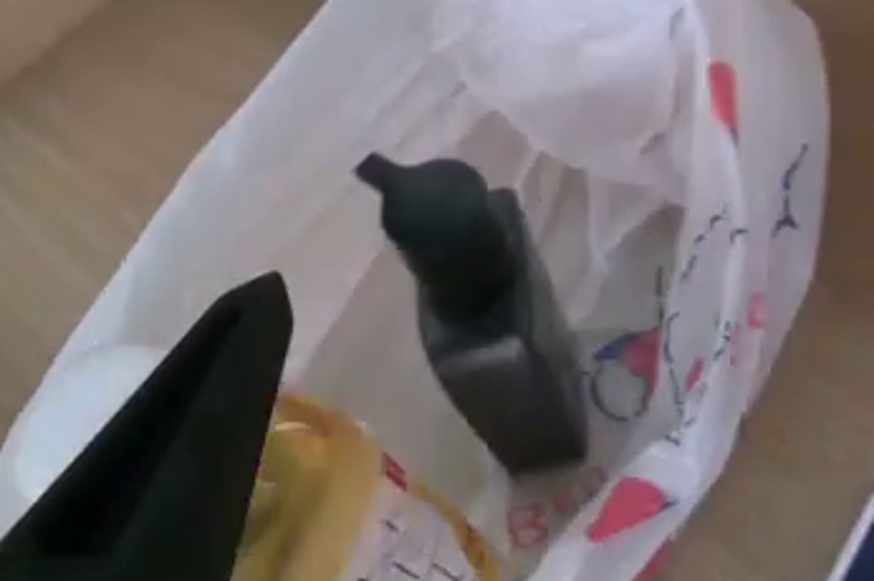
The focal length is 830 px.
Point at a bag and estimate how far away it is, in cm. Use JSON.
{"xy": [556, 46], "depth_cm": 32.4}
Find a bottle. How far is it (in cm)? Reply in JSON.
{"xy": [501, 344], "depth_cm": 24.2}
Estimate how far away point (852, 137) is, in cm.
36.9
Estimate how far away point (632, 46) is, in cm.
30.7
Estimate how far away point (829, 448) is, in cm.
29.4
